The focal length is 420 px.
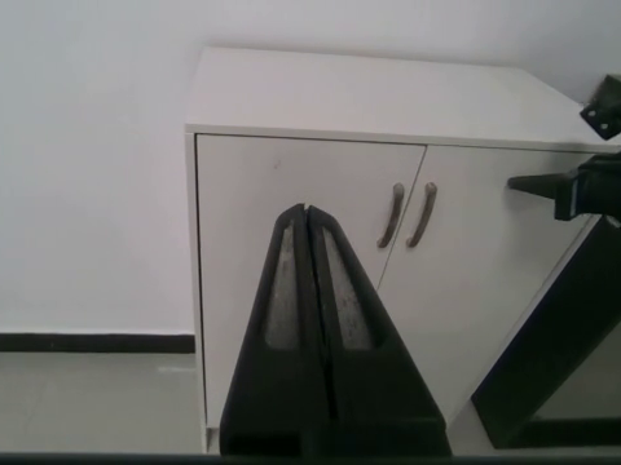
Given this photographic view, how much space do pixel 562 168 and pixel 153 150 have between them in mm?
533

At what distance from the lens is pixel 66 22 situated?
0.519 metres

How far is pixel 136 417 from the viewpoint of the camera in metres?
0.825

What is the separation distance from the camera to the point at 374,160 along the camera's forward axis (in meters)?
0.416

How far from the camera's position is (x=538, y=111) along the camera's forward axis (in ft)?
1.645

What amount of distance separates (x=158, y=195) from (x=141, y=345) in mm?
397

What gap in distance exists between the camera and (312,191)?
16.77 inches

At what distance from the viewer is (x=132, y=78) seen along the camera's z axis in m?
0.572

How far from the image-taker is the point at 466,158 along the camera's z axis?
432mm

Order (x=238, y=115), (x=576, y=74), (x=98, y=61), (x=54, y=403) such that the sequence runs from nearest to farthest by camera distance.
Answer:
(x=238, y=115), (x=98, y=61), (x=576, y=74), (x=54, y=403)

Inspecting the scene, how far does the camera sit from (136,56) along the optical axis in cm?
55.6

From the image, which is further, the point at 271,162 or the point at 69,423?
the point at 69,423

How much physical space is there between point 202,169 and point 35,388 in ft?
2.476

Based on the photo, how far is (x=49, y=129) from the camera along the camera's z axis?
595 mm

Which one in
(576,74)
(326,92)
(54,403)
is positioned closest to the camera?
(326,92)

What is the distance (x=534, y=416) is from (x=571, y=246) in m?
0.427

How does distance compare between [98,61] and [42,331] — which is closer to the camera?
[98,61]

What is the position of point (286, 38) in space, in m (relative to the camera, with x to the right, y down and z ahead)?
(-0.033, -0.262, 0.574)

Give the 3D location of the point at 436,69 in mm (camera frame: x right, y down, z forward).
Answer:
(167, -219, 587)

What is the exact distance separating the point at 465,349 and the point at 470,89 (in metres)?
0.364

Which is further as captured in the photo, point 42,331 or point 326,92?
point 42,331

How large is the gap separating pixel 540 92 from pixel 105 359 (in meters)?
0.931

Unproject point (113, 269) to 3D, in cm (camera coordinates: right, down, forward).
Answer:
(-37.5, 7.0, 77.5)
